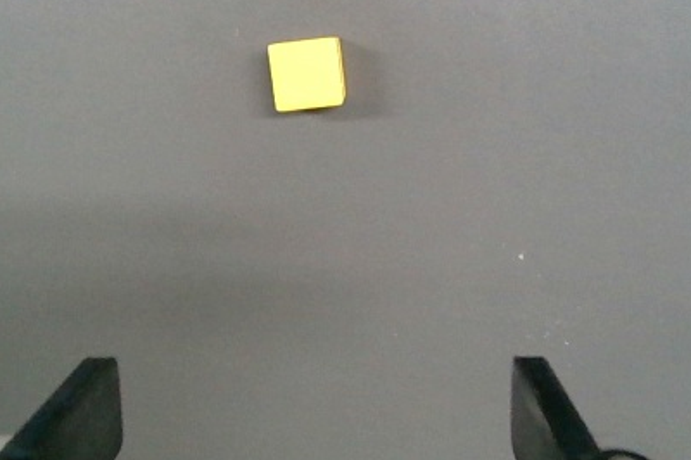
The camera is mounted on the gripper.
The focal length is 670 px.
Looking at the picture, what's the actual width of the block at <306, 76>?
It measures about 5.5 centimeters.
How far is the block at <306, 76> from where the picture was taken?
I'd say 48.9 centimeters.
